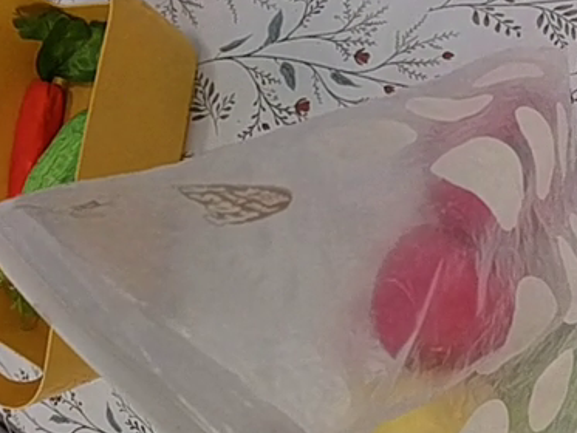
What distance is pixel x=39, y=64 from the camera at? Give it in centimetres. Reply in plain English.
42.5 cm, roughly.
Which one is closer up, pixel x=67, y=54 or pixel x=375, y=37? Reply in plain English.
Pixel x=375, y=37 is closer.
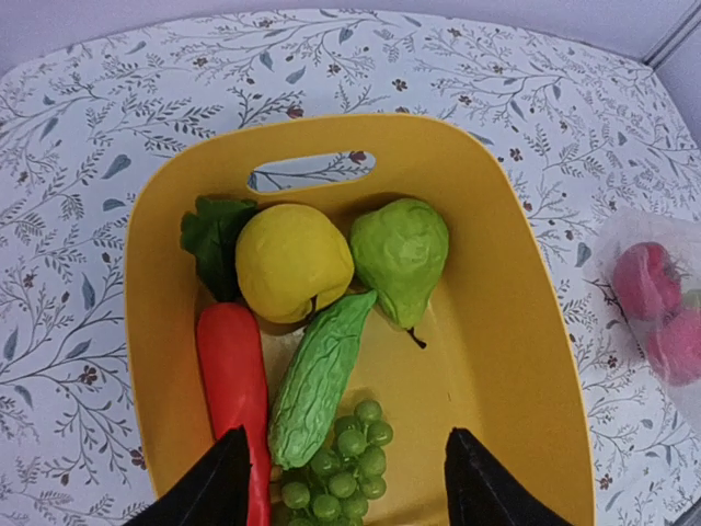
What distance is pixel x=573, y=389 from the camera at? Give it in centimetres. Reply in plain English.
16.6 cm, roughly.
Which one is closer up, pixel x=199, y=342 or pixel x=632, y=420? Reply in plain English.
Pixel x=199, y=342 is closer.
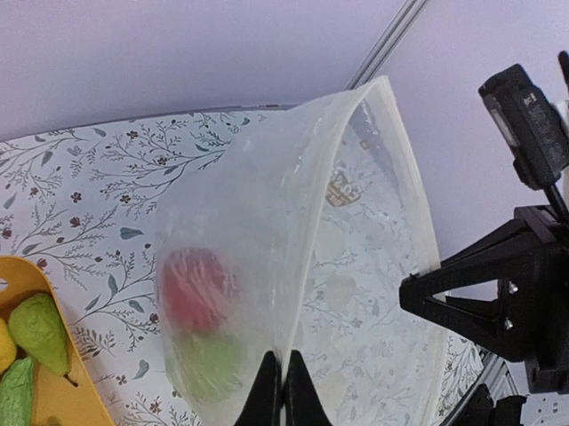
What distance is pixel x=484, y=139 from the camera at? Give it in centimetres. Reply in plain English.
49.7 cm, roughly.
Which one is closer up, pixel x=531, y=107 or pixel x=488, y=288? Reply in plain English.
Pixel x=531, y=107 is closer.
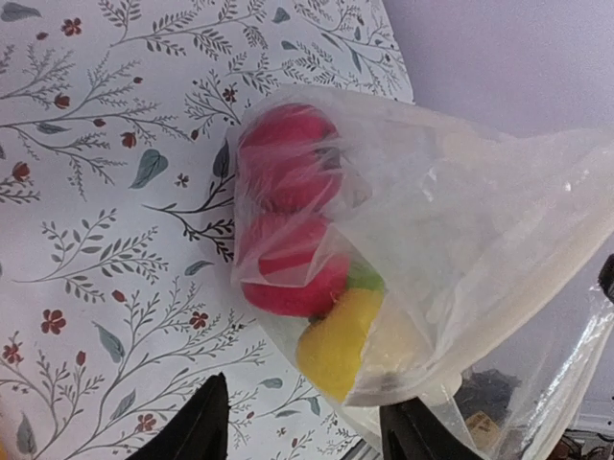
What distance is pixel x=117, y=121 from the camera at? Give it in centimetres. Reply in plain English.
19.1 cm, roughly.
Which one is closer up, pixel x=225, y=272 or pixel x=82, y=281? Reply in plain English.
Pixel x=82, y=281 is closer.
